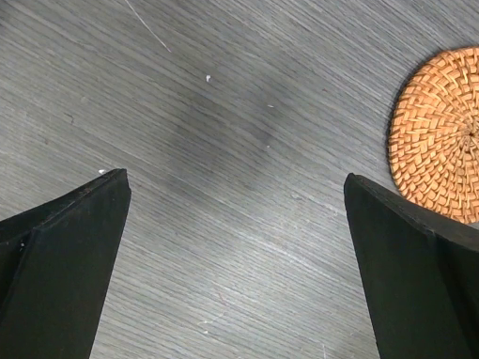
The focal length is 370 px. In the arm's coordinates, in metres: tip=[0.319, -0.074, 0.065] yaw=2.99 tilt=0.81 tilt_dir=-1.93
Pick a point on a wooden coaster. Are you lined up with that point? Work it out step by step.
Wooden coaster: at (465, 133)
Going straight down, the gripper lands at: (218, 159)
Gap right in the picture ≈ 0.146 m
Gap up in the picture ≈ 0.014 m
Picture right, in the arm's axes = (cos(yaw), sin(yaw)) = (cos(2.99), sin(2.99)) = (-0.989, 0.151)
Picture up, in the arm's axes = (-sin(yaw), cos(yaw)) = (-0.151, -0.989)
Move = gap right × picture right + gap up × picture up = 0.146 × (-0.989, 0.151) + 0.014 × (-0.151, -0.989) = (-0.147, 0.008) m
Goal = tip + move = (0.319, -0.074) + (-0.147, 0.008) = (0.172, -0.066) m
Length of the move = √((-0.147)² + 0.008²) = 0.147 m
Lined up (within 0.02 m)? 0.147 ≥ 0.02, so no
